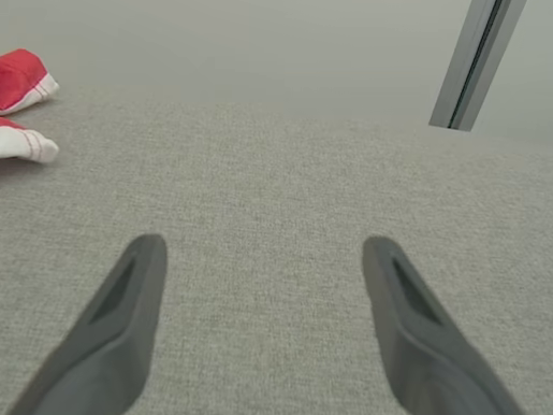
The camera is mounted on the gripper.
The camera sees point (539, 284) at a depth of 259 mm.
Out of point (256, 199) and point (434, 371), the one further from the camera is point (256, 199).
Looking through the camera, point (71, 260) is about 230 mm away.
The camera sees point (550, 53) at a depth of 690 mm.
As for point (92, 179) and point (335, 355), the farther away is point (92, 179).
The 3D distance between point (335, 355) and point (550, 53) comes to 645 mm.
